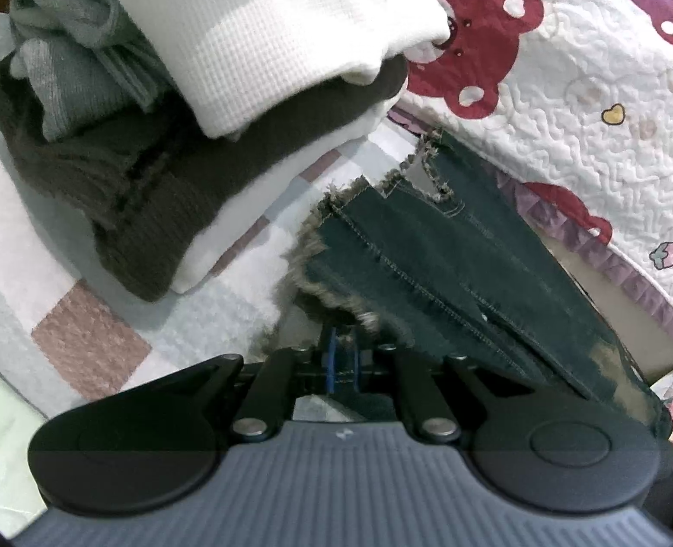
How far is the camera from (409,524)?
0.04m

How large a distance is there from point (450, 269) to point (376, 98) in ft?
0.60

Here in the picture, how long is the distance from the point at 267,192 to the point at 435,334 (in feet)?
0.57

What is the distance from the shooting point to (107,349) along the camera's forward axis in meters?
0.15

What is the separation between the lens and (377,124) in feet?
1.26

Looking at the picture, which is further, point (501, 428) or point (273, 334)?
point (273, 334)

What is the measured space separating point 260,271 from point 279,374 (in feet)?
0.49

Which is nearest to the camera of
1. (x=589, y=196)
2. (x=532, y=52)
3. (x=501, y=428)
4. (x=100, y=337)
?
(x=501, y=428)

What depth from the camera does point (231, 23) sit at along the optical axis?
3.18 inches

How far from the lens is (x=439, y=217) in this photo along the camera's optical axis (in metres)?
0.34

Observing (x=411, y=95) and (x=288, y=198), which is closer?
(x=288, y=198)

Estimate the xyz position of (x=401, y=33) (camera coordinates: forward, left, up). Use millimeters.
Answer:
(144, -37, 135)

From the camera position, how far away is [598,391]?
1.155ft

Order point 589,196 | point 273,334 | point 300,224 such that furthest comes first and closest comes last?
point 589,196
point 300,224
point 273,334

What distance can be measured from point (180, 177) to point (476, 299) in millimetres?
284

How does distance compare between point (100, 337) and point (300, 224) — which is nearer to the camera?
point (100, 337)

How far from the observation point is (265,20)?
86mm

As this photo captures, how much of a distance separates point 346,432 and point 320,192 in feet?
0.84

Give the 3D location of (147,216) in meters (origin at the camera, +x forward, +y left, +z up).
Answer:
(0.115, 0.077, 0.022)

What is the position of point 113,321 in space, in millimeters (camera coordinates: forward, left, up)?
(161, 134, -30)

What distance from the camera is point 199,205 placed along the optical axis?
13.7 cm

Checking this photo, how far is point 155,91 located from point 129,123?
0.70 inches

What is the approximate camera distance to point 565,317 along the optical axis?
387 mm
